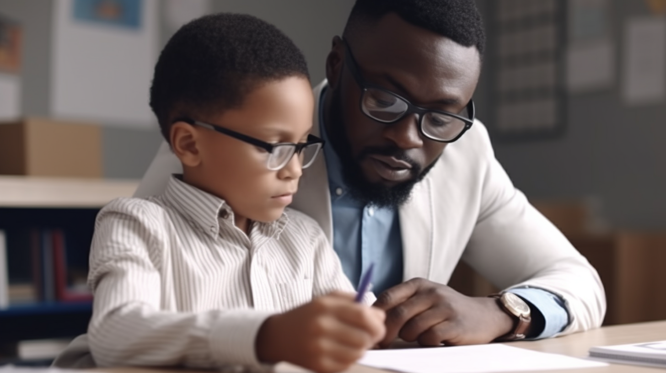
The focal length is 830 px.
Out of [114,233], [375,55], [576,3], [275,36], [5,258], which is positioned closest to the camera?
[114,233]

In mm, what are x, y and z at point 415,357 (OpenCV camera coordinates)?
(95, 198, 963)

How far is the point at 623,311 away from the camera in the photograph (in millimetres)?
2889

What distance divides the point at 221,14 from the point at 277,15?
2.52 meters

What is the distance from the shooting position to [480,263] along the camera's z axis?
1.60 metres

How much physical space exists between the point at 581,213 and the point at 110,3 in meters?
2.06

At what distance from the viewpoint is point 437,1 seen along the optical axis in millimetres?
1286

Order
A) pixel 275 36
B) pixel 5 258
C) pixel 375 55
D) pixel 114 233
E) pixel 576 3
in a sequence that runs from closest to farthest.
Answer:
pixel 114 233
pixel 275 36
pixel 375 55
pixel 5 258
pixel 576 3

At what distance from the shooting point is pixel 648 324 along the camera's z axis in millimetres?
1425

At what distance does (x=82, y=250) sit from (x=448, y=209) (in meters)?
1.58

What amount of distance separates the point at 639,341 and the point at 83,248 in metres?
1.97

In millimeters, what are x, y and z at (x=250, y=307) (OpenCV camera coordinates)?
(-99, 147, 1006)

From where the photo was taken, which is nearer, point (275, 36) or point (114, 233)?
point (114, 233)

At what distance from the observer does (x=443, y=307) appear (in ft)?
3.68

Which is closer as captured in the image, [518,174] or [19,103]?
[19,103]

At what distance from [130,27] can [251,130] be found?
241 cm

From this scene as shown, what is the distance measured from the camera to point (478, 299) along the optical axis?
1192 millimetres

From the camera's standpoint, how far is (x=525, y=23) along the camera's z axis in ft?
12.7

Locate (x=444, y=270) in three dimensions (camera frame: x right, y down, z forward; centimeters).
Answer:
(20, 15, 151)

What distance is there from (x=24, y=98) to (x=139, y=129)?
449 millimetres

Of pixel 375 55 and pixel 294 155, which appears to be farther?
pixel 375 55

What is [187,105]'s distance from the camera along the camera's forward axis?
1.04 meters

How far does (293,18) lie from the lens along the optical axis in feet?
11.9
